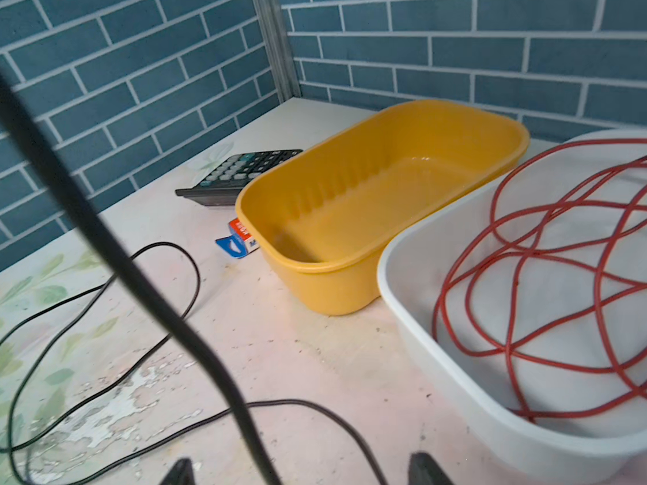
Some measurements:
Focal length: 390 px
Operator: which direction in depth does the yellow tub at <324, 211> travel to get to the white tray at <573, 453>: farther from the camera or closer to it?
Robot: closer
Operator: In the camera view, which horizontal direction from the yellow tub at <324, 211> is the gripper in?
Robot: left
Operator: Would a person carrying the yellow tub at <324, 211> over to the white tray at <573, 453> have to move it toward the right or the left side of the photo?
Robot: right
